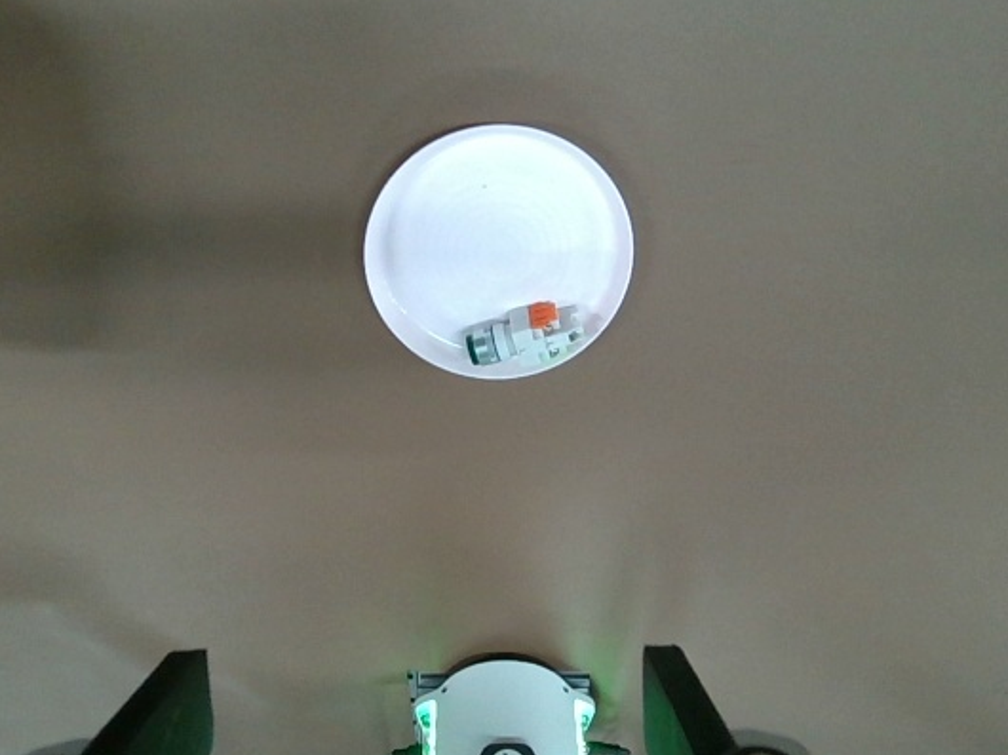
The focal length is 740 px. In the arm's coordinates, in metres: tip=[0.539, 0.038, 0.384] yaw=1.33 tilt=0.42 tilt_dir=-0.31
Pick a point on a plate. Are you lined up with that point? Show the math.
Plate: at (501, 217)
Where the gripper would land: (471, 188)
Offset right in the picture ~ 0.021 m
Offset up in the picture ~ -0.021 m
Picture right, in the arm's axes = (cos(yaw), sin(yaw)) = (cos(1.33), sin(1.33)) = (0.238, 0.971)
Picture up, in the arm's axes = (-sin(yaw), cos(yaw)) = (-0.971, 0.238)
Move = offset right * picture right + offset up * picture up = 0.021 * (0.238, 0.971) + (-0.021) * (-0.971, 0.238) = (0.025, 0.015) m
New position = tip + move = (0.539, 0.038) + (0.025, 0.015) = (0.564, 0.053) m
Length of the move = sqrt(0.025**2 + 0.015**2) = 0.029 m
Lined up (within 0.02 m)? 0.029 >= 0.02, so no
